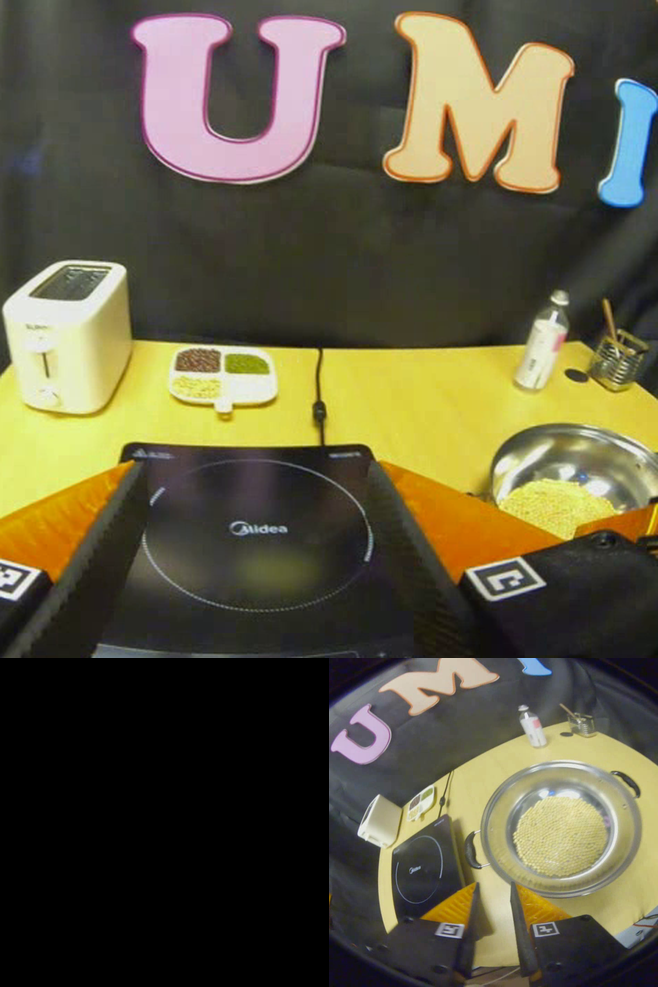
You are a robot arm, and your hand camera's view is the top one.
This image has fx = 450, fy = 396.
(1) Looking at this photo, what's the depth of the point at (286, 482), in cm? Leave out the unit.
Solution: 41.3
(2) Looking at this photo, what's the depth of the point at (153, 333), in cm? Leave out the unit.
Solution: 71.7
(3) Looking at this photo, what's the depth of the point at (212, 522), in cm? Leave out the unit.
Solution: 34.9
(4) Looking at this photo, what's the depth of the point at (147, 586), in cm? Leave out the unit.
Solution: 27.3
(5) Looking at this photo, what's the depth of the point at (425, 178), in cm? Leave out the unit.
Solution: 63.5
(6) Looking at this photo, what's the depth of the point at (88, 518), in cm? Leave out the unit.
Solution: 10.2
